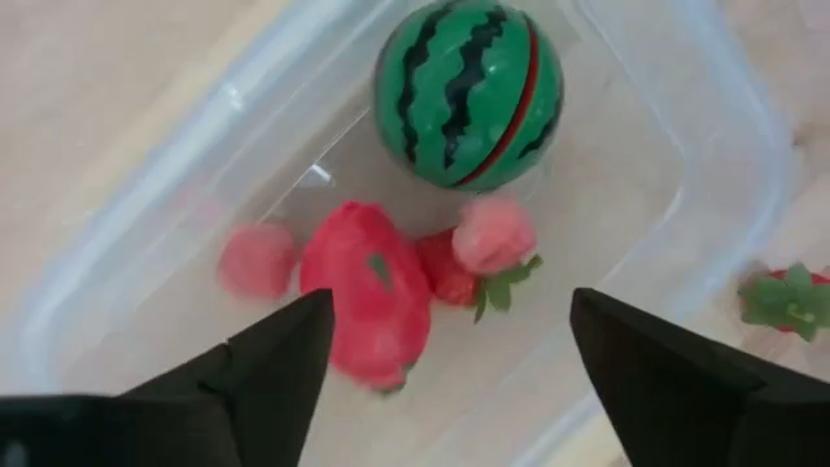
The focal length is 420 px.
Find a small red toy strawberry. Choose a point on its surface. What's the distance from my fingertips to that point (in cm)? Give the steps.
Where the fingertips would meet: at (457, 310), depth ~ 11.0 cm
Small red toy strawberry: at (785, 296), depth ~ 20.4 cm
Ahead = object depth - fingertip depth = 20.4 - 11.0 = 9.4 cm
Right of the fingertips ~ 17.0 cm
Down from the fingertips ~ 1.0 cm
Straight-line distance = sqrt(ahead**2 + right**2 + down**2) = sqrt(9.4**2 + 17.0**2 + 1.0**2) = 19.5 cm
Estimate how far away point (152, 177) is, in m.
0.161
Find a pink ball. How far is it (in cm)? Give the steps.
Location: (494, 238)
Edges: (454, 246), (530, 220)
Size in the image = sqrt((530 - 454)**2 + (246 - 220)**2) = 80 px
Physical size ~ 2.8 cm
Depth = focal length * physical size / size in the image = 420 * 2.8 / 80 = 14.7 cm
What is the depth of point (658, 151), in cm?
19.7
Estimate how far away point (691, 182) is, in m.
0.203
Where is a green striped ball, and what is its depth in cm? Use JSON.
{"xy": [468, 70], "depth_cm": 11.4}
